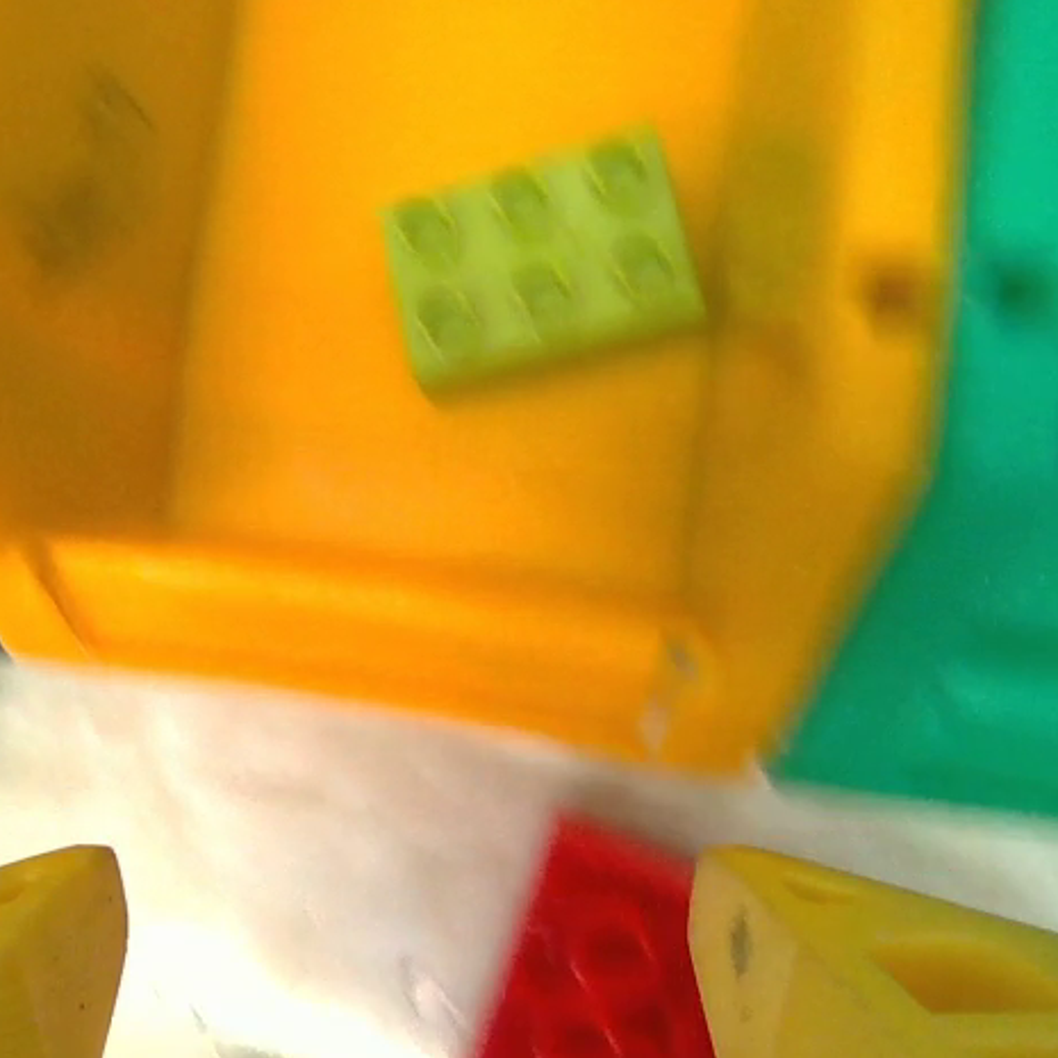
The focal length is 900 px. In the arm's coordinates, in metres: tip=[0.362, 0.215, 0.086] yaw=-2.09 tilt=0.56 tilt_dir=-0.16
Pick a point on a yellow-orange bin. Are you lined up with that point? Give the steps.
Yellow-orange bin: pixel (358, 613)
Where the gripper would land: (492, 771)
Gap right in the image ≈ -0.014 m
Gap up in the image ≈ 0.029 m
Image right, in the arm's axes = (cos(yaw), sin(yaw)) = (cos(-2.09), sin(-2.09)) = (-0.496, -0.868)
Image up, in the arm's axes = (-sin(yaw), cos(yaw)) = (0.868, -0.496)
Move = gap right × image right + gap up × image up = -0.014 × (-0.496, -0.868) + 0.029 × (0.868, -0.496) = (0.032, -0.002) m
Target = tip + move = (0.362, 0.215) + (0.032, -0.002) = (0.394, 0.213) m
Length of the move = √(0.032² + (-0.002)²) = 0.032 m
Lined up (within 0.02 m)? 0.032 ≥ 0.02, so no
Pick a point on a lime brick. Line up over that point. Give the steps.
Lime brick: pixel (551, 253)
Where the gripper would land: (492, 771)
Gap right in the image ≈ 0.014 m
Gap up in the image ≈ 0.087 m
Image right, in the arm's axes = (cos(yaw), sin(yaw)) = (cos(-2.09), sin(-2.09)) = (-0.496, -0.868)
Image up, in the arm's axes = (-sin(yaw), cos(yaw)) = (0.868, -0.496)
Move = gap right × image right + gap up × image up = 0.014 × (-0.496, -0.868) + 0.087 × (0.868, -0.496) = (0.069, -0.055) m
Target = tip + move = (0.362, 0.215) + (0.069, -0.055) = (0.431, 0.160) m
Length of the move = √(0.069² + (-0.055)²) = 0.088 m
Lined up before the move (within 0.02 m)? 0.088 ≥ 0.02, so no
